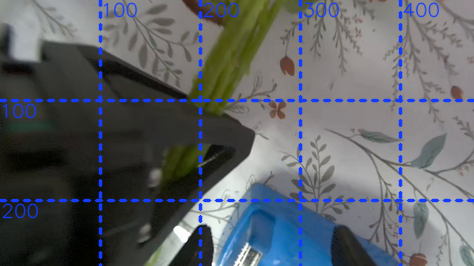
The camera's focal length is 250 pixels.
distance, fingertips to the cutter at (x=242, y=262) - 4 centimetres
